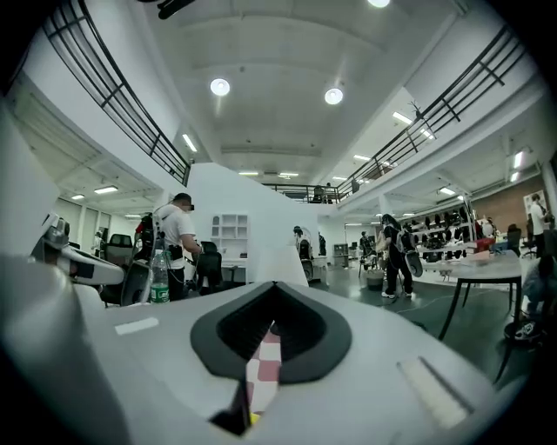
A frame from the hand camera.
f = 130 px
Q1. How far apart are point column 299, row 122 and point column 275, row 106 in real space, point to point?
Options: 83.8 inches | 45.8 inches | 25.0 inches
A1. 45.8 inches

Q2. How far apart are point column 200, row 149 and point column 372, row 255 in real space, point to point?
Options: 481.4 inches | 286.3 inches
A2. 286.3 inches

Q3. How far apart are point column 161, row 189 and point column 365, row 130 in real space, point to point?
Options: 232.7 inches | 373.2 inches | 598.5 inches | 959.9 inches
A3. 232.7 inches

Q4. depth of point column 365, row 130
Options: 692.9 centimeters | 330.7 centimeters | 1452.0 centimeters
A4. 330.7 centimeters

